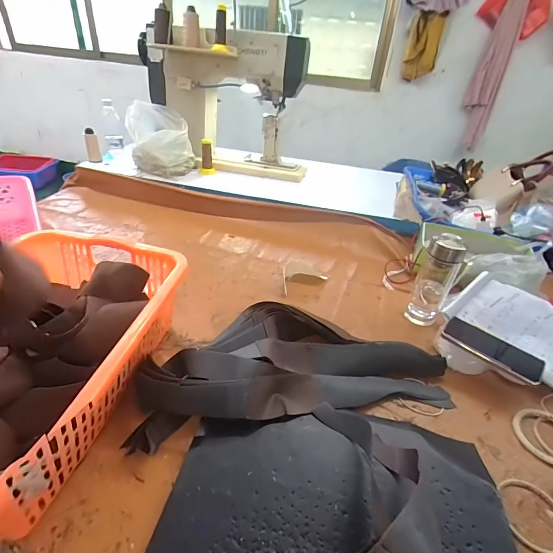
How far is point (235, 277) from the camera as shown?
2.750ft

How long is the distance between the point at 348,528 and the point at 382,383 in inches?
9.37

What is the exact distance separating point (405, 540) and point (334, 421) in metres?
0.198

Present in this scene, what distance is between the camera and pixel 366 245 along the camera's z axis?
0.996 meters

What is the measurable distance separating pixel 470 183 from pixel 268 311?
4.225ft

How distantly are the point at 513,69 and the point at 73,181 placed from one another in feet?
7.288

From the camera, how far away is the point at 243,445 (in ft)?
1.529

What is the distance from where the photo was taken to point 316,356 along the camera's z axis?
58.4 centimetres

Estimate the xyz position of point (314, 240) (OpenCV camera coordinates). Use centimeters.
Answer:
(12.2, -11.5, 105.8)

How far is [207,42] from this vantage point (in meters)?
1.098

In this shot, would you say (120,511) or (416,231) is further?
(416,231)

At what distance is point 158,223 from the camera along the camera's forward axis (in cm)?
109.3

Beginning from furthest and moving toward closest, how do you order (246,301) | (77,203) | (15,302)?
(77,203), (246,301), (15,302)

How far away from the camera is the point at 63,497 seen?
0.418 metres

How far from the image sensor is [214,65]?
1166 mm

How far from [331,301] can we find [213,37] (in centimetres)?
93.9

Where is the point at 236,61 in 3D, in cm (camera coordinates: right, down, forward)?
(-13.3, -71.9, 112.6)

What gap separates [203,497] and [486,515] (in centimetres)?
35.3

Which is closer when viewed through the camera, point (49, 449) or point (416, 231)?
point (49, 449)

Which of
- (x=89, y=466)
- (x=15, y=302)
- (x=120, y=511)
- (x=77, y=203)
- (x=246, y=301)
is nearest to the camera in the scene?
(x=15, y=302)

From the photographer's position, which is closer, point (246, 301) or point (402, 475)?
point (402, 475)

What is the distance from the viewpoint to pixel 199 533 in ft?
1.251

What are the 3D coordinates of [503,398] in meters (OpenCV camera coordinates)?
(0.396, 0.213, 0.585)
